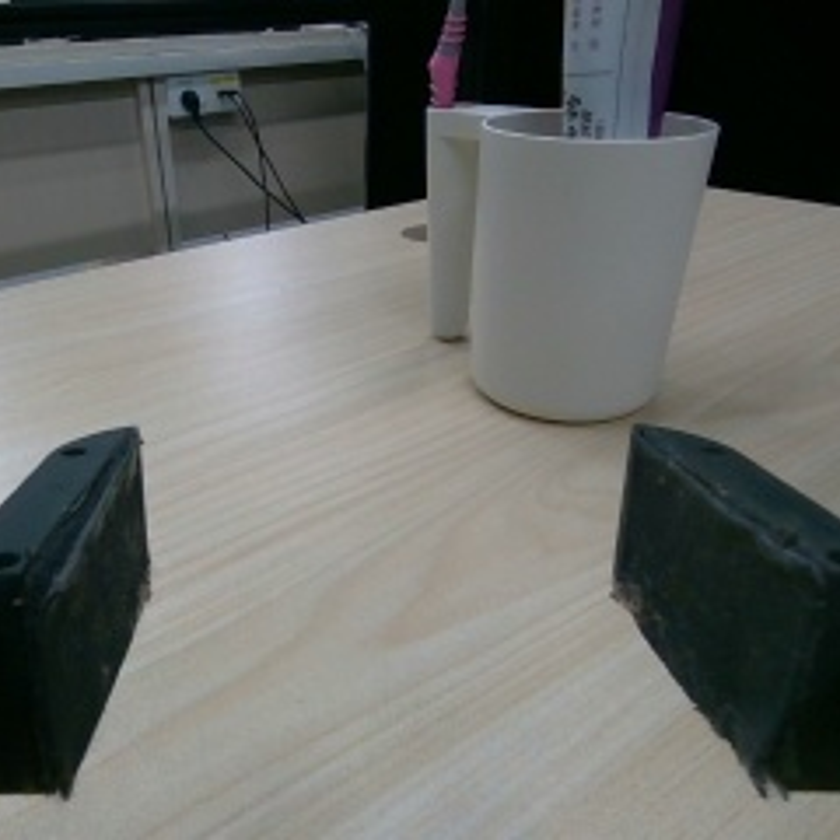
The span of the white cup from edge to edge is 7 cm.
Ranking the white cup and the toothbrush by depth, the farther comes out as the toothbrush.
